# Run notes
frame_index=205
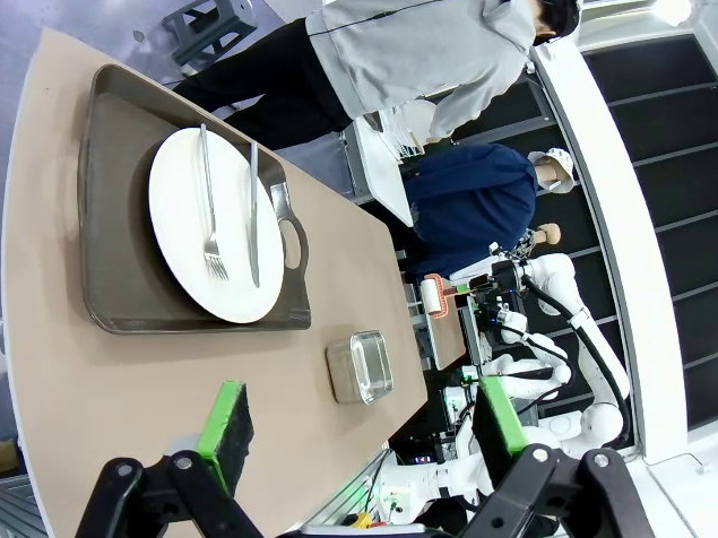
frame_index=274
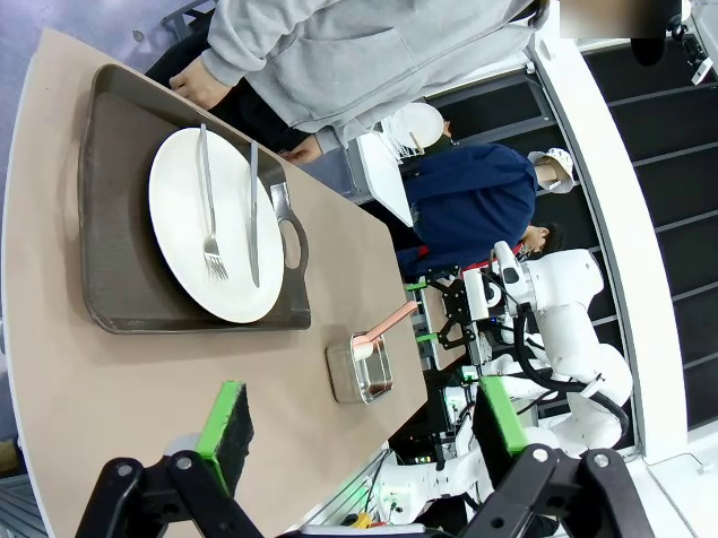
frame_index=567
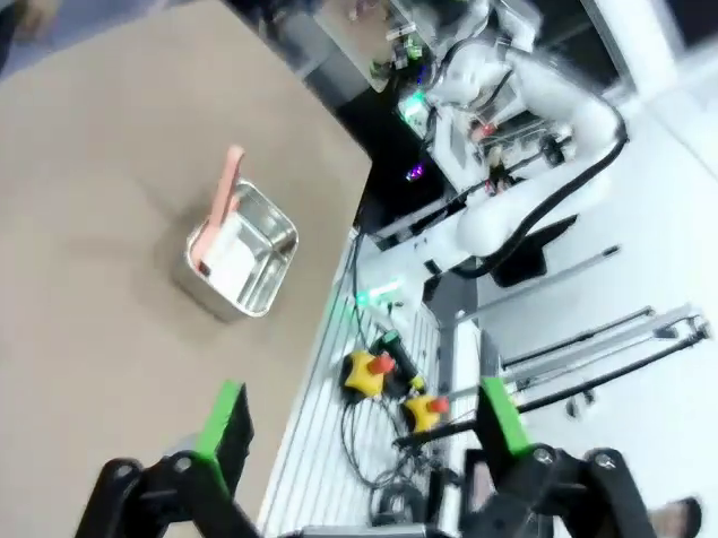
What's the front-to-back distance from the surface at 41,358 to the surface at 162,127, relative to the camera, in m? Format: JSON {"value_m": 0.23}
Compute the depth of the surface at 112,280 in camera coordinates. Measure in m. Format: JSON {"value_m": 0.40}
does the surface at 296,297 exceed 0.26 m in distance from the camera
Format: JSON {"value": true}
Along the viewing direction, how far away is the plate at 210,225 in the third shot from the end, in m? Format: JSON {"value_m": 0.47}
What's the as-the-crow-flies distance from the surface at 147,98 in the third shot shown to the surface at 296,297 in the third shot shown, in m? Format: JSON {"value_m": 0.39}
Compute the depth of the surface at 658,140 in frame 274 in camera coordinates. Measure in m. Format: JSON {"value_m": 3.26}
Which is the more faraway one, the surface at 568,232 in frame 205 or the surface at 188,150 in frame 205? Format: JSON {"value": "surface at 568,232 in frame 205"}
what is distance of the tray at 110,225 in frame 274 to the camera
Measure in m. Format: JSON {"value_m": 0.34}
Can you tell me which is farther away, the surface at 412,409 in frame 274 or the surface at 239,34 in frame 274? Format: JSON {"value": "surface at 412,409 in frame 274"}
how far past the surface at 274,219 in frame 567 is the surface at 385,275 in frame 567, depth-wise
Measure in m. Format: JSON {"value_m": 0.42}
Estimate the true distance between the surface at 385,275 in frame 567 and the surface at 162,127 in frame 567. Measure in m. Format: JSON {"value_m": 0.63}
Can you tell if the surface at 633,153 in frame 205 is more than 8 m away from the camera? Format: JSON {"value": false}
